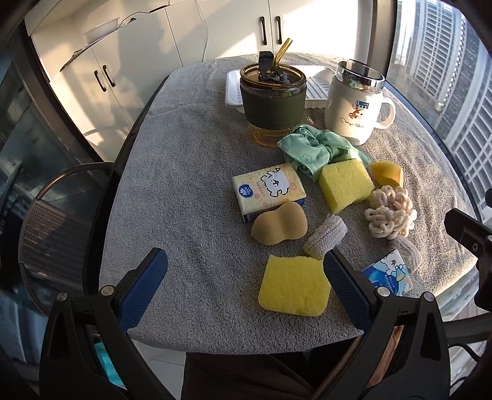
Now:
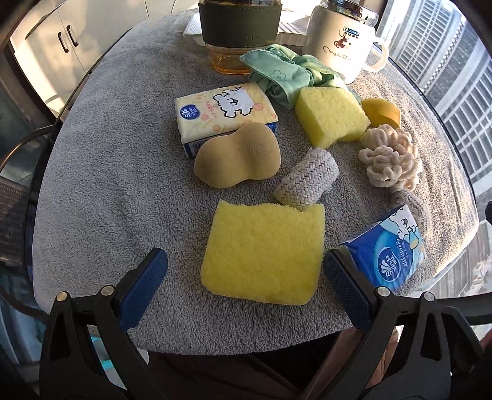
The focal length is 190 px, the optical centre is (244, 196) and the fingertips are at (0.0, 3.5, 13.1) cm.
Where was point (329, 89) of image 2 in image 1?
[343, 163]
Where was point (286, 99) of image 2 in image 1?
[311, 175]
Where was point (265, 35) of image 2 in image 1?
[295, 117]
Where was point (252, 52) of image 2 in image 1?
[287, 138]
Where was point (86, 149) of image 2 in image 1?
[155, 204]
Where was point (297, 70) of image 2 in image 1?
[320, 152]
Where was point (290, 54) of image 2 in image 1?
[314, 132]
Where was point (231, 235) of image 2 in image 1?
[276, 275]
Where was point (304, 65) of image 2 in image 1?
[325, 143]
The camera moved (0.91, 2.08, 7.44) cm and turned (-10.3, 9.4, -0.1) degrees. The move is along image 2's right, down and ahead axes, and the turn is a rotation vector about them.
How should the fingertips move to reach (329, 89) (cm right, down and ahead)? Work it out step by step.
In image 1: (343, 163)
Lens distortion: too large to triangulate
Depth ≈ 14.7 cm
Right of the camera ≈ 8.1 cm
Down from the camera ≈ -10.2 cm
From the fingertips = (right, down, depth) - fingertips = (8.1, -10.2, 14.7) - (0.0, 3.5, 13.1) = (8.1, -13.7, 1.6) cm
Between the fingers? no
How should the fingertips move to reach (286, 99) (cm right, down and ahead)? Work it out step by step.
In image 1: (311, 175)
Lens distortion: too large to triangulate
Depth ≈ 15.6 cm
Right of the camera ≈ 3.8 cm
Down from the camera ≈ -8.9 cm
From the fingertips = (right, down, depth) - fingertips = (3.8, -8.9, 15.6) - (0.0, 3.5, 13.1) = (3.8, -12.4, 2.5) cm
Between the fingers? no
